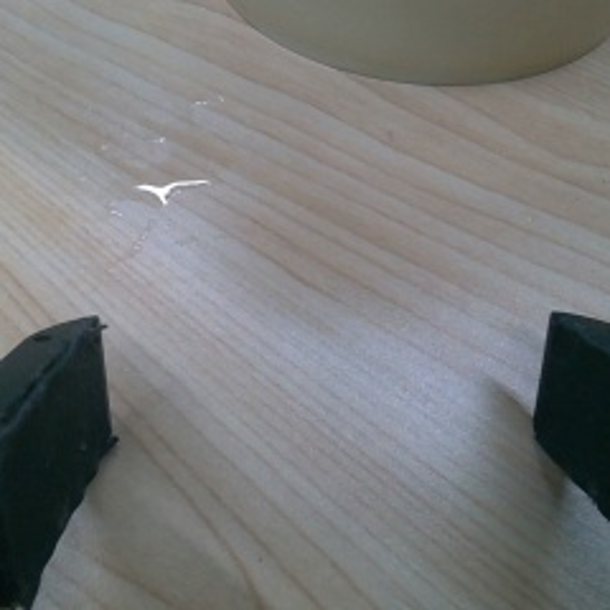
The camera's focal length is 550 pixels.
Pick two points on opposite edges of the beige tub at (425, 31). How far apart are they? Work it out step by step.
Real span ≈ 9.1 cm
Opposite edges: (275, 43), (603, 43)
Apparent span = 603 − 275 = 328 px
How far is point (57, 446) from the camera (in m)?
0.065
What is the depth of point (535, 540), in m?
0.093
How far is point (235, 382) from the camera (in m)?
0.107
